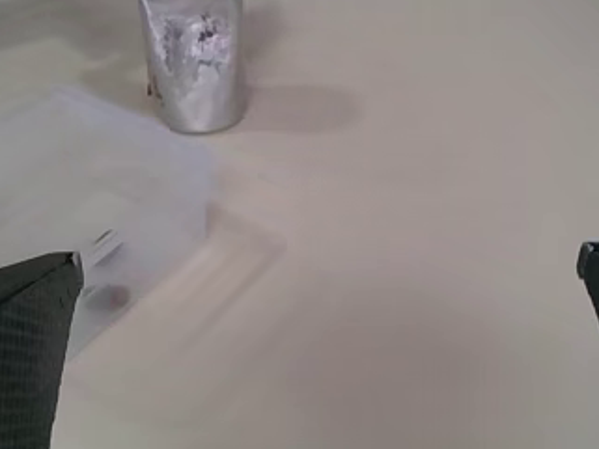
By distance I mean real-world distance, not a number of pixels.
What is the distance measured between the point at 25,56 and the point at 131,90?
78mm

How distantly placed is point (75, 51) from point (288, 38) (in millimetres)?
137

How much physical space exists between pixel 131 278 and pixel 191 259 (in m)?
0.03

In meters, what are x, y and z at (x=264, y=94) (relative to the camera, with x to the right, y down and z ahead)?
(-0.021, -0.078, 0.439)

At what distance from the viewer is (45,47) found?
1.511 ft

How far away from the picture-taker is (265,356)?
298 millimetres

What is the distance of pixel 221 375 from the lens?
0.29 meters

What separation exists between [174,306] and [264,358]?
0.05 metres

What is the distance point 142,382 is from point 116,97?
20.1 centimetres

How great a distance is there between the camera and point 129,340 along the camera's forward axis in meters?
0.30

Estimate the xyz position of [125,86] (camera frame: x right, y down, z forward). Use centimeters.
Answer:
(-10.4, -8.2, 43.5)

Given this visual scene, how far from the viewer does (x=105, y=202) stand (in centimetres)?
36.0

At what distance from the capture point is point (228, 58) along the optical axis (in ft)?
1.26

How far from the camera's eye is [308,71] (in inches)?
17.99

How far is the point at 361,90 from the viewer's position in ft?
1.46

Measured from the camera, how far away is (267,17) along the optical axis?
502 millimetres

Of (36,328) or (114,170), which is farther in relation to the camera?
(114,170)

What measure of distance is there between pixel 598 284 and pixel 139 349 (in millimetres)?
227

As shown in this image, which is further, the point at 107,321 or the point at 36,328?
the point at 107,321

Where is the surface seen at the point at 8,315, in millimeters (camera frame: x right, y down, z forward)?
(-30, 10, 76)
